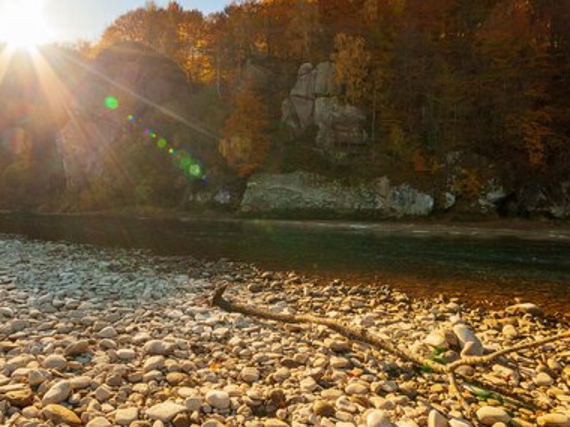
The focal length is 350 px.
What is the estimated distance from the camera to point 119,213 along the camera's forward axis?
43.4 m

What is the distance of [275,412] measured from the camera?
13.7 ft

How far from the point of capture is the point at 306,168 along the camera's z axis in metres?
38.0

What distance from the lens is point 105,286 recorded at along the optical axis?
9509 mm

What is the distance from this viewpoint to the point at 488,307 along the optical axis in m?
9.50

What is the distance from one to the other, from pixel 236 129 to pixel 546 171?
31.1 meters

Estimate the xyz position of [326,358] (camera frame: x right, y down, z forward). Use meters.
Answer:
(0.60, 2.27, 5.58)

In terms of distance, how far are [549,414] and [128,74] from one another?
60.4 metres

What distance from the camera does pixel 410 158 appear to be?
120ft

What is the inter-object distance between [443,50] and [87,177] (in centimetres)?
4874

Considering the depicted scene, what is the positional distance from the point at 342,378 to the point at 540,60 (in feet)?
142

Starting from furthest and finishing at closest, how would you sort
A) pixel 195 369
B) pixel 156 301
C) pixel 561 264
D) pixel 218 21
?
pixel 218 21, pixel 561 264, pixel 156 301, pixel 195 369

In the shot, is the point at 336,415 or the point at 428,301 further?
the point at 428,301

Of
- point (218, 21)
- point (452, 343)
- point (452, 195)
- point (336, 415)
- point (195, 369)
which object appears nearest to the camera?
point (336, 415)

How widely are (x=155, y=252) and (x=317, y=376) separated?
45.1 ft

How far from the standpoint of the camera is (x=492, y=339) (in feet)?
23.2

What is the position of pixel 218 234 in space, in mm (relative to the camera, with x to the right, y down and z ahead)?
(-4996, 1489, 24885)

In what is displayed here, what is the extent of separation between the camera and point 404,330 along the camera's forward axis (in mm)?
7227

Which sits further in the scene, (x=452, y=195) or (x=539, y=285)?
(x=452, y=195)

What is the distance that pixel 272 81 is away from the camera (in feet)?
154

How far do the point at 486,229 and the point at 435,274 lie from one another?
1889cm

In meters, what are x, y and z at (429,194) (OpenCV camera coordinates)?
(13.47, -1.91, 34.86)
